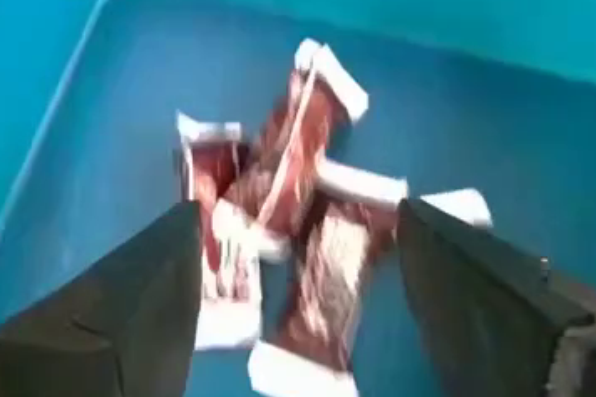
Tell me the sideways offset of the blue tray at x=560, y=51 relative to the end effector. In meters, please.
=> right: 0.091 metres
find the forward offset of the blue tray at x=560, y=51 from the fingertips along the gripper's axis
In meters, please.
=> approximately 0.086 metres
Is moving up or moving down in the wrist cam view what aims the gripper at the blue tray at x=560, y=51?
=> up
